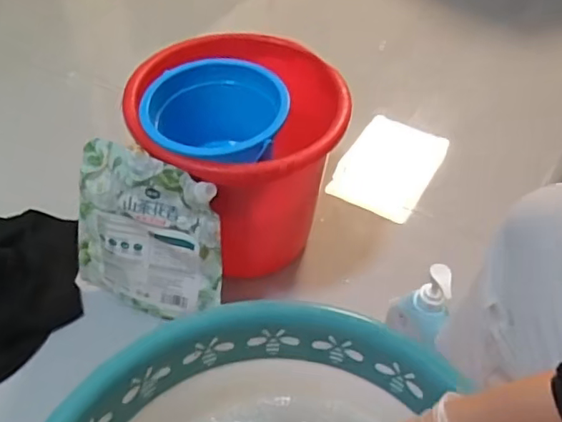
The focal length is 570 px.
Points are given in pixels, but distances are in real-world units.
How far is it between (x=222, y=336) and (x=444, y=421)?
0.634 ft

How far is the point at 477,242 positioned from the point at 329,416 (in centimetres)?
54.6

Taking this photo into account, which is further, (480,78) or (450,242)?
(480,78)

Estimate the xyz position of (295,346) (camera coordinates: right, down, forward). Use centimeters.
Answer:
(1.3, 11.9, 50.3)

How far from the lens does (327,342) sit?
0.496m

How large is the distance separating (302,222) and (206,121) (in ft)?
0.731

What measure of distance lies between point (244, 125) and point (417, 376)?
55.6 cm

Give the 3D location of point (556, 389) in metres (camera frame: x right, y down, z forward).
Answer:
(0.178, 0.115, 0.368)

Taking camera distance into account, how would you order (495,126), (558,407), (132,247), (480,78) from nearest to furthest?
(558,407) → (132,247) → (495,126) → (480,78)

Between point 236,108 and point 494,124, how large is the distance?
967mm

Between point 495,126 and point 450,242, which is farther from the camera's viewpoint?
point 495,126

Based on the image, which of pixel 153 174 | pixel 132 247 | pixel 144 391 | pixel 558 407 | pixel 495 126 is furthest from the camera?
pixel 495 126

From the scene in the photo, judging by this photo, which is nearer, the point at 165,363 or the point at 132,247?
the point at 165,363

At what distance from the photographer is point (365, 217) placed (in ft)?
6.936

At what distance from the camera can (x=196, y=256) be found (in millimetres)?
816

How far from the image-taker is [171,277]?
2.830 ft

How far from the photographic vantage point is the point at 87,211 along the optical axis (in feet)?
2.772

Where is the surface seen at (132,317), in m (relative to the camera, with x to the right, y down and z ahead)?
(-0.237, 0.171, 0.911)

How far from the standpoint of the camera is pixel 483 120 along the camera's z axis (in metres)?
1.601

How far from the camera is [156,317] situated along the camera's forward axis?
916mm

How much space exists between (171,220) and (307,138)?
42.6cm

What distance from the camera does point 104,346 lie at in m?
0.876

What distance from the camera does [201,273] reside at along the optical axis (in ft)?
2.820
